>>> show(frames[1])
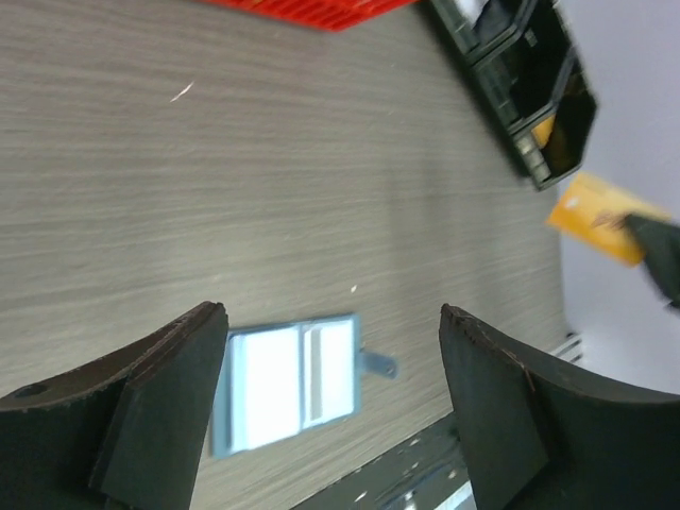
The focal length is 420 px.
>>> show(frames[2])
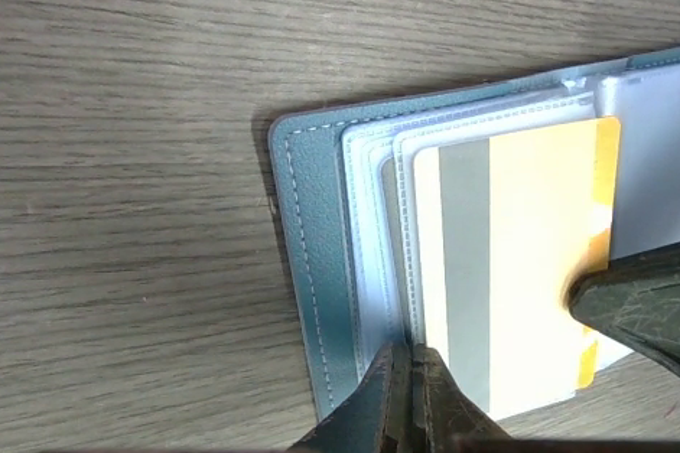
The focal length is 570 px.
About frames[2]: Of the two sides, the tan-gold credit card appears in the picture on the right.
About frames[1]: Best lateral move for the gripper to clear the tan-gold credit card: left.
